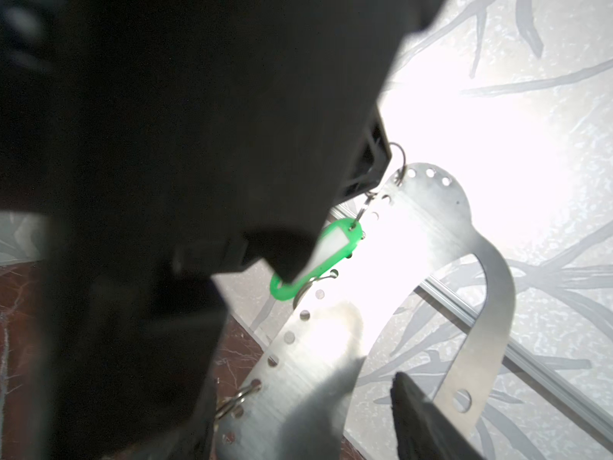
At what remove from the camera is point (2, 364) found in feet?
1.148

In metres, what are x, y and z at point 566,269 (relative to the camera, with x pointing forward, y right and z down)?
(0.482, 0.474, 0.067)

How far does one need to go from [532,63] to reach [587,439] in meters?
0.650

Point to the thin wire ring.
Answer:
(404, 157)

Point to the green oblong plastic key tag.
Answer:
[316, 255]

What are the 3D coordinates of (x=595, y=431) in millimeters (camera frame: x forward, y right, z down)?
(478, 524, 342)

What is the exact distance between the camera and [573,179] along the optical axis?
0.472 metres

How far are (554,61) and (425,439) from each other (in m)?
0.662

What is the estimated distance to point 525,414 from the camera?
51.5 centimetres

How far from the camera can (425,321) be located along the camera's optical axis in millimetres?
571

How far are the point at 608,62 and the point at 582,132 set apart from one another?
107mm

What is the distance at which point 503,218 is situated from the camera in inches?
20.15

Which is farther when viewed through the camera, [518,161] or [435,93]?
[435,93]

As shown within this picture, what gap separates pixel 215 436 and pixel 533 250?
0.618m

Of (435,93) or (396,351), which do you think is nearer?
(435,93)

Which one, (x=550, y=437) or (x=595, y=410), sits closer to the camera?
(x=595, y=410)

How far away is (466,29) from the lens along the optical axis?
51.5 centimetres

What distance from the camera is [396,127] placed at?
57.1 cm

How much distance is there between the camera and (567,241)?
1.573 feet
